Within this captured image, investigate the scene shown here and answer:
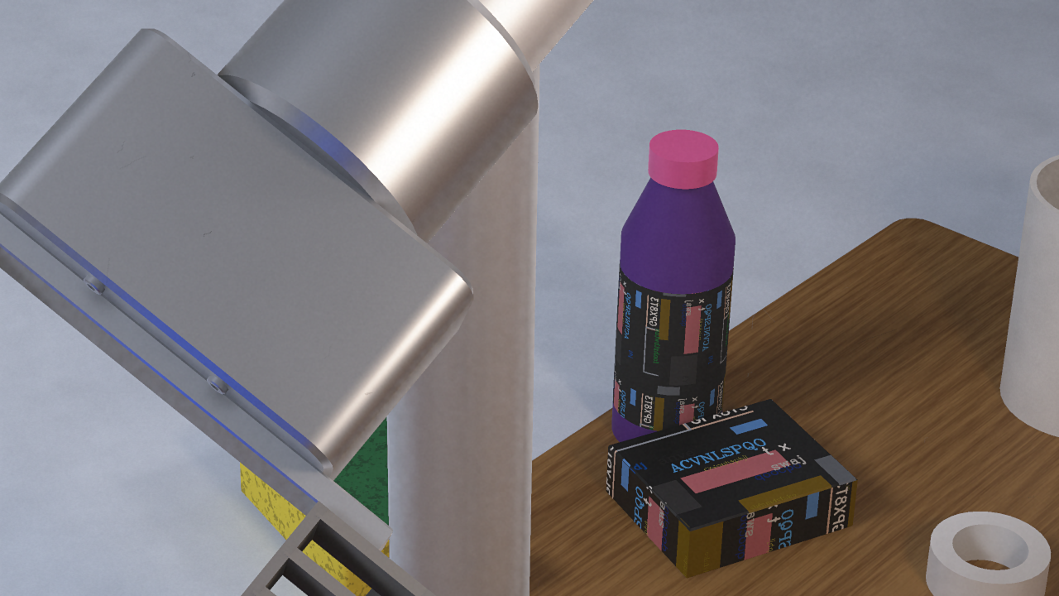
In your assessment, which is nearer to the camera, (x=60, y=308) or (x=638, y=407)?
(x=60, y=308)

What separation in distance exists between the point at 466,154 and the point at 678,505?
1.792ft

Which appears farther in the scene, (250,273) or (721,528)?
(721,528)

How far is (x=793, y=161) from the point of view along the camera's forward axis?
4.652 feet

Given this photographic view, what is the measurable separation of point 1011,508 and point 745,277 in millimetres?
221

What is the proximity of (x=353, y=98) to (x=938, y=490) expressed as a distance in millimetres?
654

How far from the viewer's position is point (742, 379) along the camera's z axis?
1230 millimetres

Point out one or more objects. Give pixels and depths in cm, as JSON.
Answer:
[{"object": "box", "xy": [730, 487], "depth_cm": 111.0}]

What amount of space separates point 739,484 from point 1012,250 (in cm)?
29.9

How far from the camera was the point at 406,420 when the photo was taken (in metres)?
0.813

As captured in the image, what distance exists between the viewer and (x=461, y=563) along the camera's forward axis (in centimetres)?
83.6

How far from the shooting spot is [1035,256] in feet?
3.826

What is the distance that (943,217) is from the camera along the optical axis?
1369 millimetres

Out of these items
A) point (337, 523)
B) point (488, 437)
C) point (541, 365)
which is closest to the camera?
point (337, 523)

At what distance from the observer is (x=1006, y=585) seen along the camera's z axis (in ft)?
3.509

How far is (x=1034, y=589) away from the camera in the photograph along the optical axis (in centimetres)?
107.8

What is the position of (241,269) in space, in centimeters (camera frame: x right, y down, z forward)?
(-6.1, -0.6, 55.1)

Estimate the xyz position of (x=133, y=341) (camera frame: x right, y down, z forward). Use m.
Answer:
(-0.085, 0.009, 0.554)
